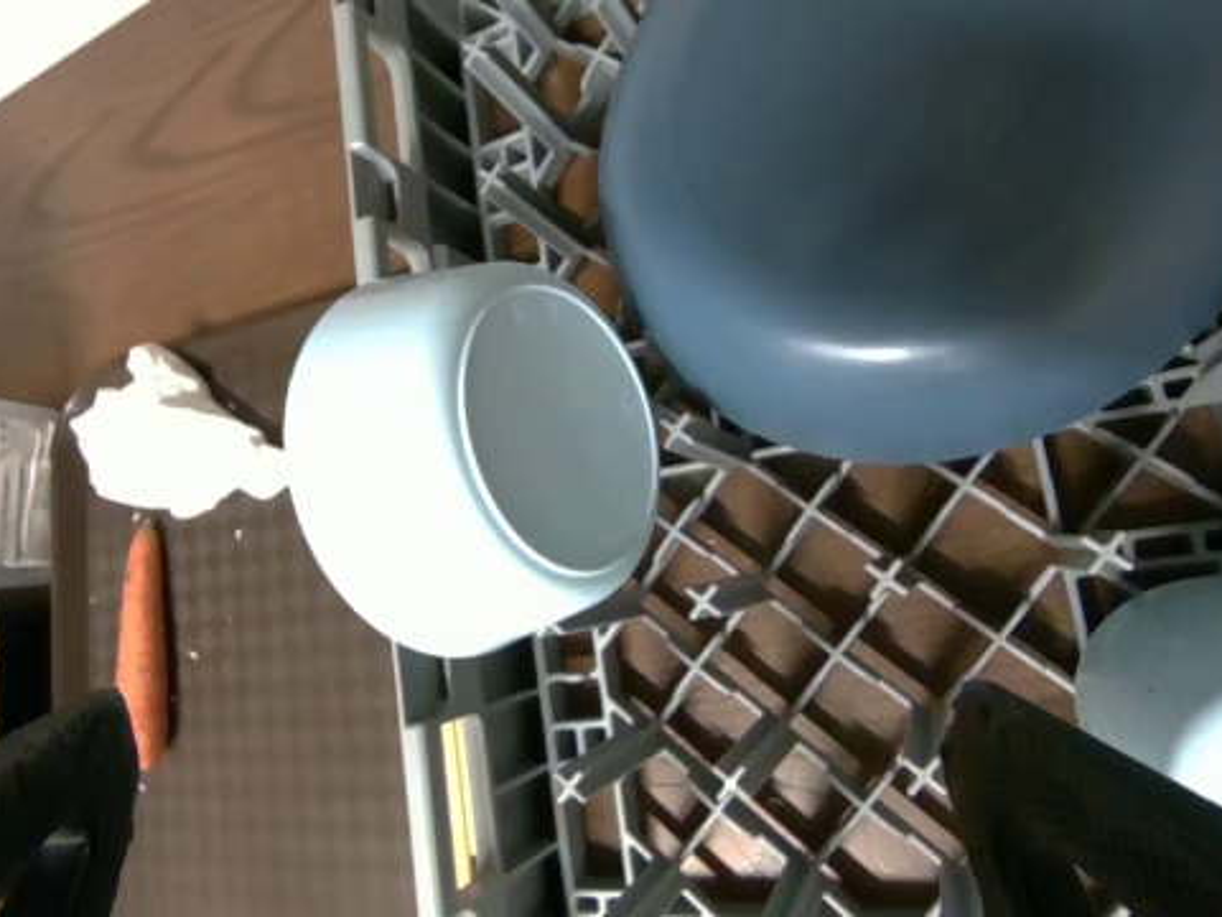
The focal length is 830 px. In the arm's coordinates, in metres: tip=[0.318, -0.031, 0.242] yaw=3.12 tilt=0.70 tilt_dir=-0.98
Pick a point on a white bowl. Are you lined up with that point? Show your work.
White bowl: pixel (482, 459)
Going straight down, the gripper lands at: (836, 621)
Error right in the picture ≈ -0.056 m
Error up in the picture ≈ 0.047 m
Picture right, in the arm's axes = (cos(yaw), sin(yaw)) = (cos(3.12), sin(3.12)) = (-1.000, 0.022)
Picture up, in the arm's axes = (-sin(yaw), cos(yaw)) = (-0.022, -1.000)
Move = error right × picture right + error up × picture up = -0.056 × (-1.000, 0.022) + 0.047 × (-0.022, -1.000) = (0.055, -0.048) m
Goal = tip + move = (0.318, -0.031) + (0.055, -0.048) = (0.373, -0.079) m
Length of the move = √(0.055² + (-0.048)²) = 0.073 m
Lined up (within 0.02 m)? 0.073 ≥ 0.02, so no
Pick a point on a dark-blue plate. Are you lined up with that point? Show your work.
Dark-blue plate: pixel (940, 217)
Going straight down, the gripper lands at: (836, 621)
Error right in the picture ≈ 0.045 m
Error up in the picture ≈ 0.113 m
Picture right, in the arm's axes = (cos(yaw), sin(yaw)) = (cos(3.12), sin(3.12)) = (-1.000, 0.022)
Picture up, in the arm's axes = (-sin(yaw), cos(yaw)) = (-0.022, -1.000)
Move = error right × picture right + error up × picture up = 0.045 × (-1.000, 0.022) + 0.113 × (-0.022, -1.000) = (-0.047, -0.112) m
Goal = tip + move = (0.318, -0.031) + (-0.047, -0.112) = (0.271, -0.143) m
Length of the move = √((-0.047)² + (-0.112)²) = 0.121 m
Lined up (within 0.02 m)? 0.121 ≥ 0.02, so no
